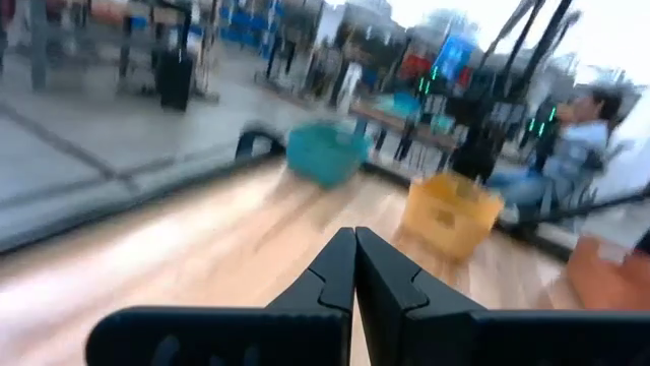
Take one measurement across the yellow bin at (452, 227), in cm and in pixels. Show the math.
Actual size ≈ 13.2 cm
Edges: (410, 193), (489, 233)
Apparent size = √((489 − 410)² + (233 − 193)²) = 89 px
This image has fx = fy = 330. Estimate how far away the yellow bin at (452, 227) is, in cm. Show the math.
Distance = focal length × actual size ÷ apparent size = 330 × 13.2 ÷ 89 = 48.9 cm
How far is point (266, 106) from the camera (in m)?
4.636
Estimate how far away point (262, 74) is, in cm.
485.5
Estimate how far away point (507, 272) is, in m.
0.552
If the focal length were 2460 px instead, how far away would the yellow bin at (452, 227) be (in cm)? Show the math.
Distance = focal length × actual size ÷ apparent size = 2460 × 13.2 ÷ 89 = 364.9 cm
